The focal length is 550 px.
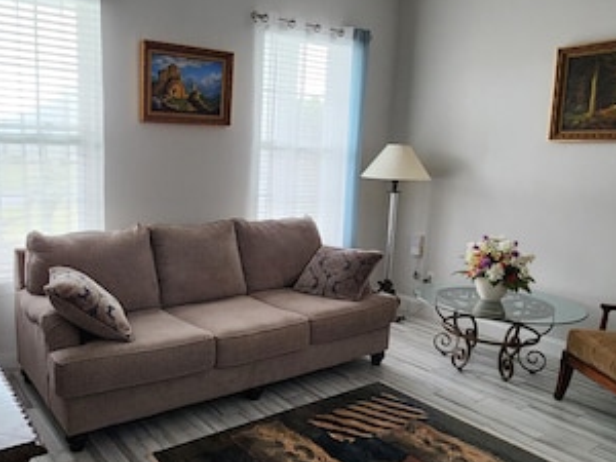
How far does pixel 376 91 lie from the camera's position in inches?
183

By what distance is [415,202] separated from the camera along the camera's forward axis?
4693 mm

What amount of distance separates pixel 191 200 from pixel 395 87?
210 cm

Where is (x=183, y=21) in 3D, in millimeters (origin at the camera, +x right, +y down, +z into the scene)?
(-804, -1329, 3414)

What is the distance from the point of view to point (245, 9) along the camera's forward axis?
146 inches

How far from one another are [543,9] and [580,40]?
0.33 metres

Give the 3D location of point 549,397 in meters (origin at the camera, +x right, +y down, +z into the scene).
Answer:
(1.32, 0.94, 3.35)

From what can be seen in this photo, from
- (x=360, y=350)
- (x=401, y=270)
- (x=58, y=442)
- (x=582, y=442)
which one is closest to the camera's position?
(x=58, y=442)

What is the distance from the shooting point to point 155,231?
10.6ft

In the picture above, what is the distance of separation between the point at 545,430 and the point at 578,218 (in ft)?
4.91

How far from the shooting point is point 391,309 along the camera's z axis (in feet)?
11.5

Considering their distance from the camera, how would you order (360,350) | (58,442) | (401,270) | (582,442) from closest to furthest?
(58,442), (582,442), (360,350), (401,270)

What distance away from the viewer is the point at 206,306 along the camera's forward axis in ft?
10.3

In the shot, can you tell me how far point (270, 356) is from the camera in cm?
290

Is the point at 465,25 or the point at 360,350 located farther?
the point at 465,25

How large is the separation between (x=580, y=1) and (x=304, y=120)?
1841 millimetres

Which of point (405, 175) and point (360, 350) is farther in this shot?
point (405, 175)

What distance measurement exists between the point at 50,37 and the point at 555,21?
3148mm

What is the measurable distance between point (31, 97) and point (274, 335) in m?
1.85

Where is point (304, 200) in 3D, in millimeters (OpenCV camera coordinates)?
(-54, -237, 4299)

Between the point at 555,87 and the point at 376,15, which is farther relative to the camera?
the point at 376,15

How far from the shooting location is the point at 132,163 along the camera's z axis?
3.32m

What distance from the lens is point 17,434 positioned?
2.97 feet
